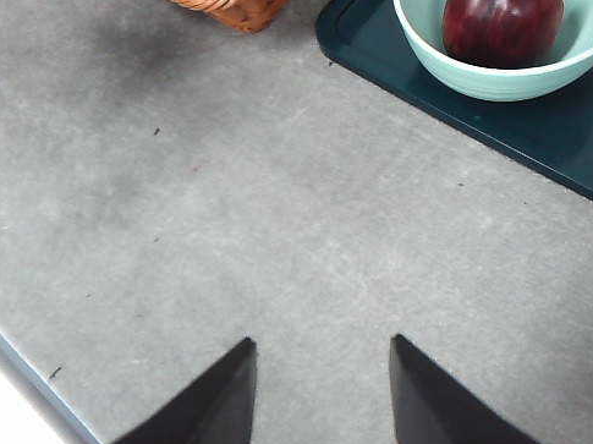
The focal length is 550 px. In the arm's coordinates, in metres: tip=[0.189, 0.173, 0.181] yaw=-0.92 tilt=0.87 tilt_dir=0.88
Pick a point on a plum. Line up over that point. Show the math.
Plum: at (503, 6)
Where the gripper would land: (407, 431)
Error right in the image ≈ 0.066 m
Error up in the image ≈ 0.190 m
Image right, in the arm's axes = (cos(yaw), sin(yaw)) = (cos(-0.92), sin(-0.92)) = (0.606, -0.796)
Image up, in the arm's axes = (-sin(yaw), cos(yaw)) = (0.796, 0.606)
Move = error right · image right + error up · image up = 0.066 · (0.606, -0.796) + 0.190 · (0.796, 0.606) = (0.191, 0.063) m
Target = tip + move = (0.189, 0.173) + (0.191, 0.063) = (0.380, 0.236) m
Length of the move = √(0.191² + 0.063²) = 0.201 m
Lined up already (within 0.02 m)? 0.201 ≥ 0.02, so no
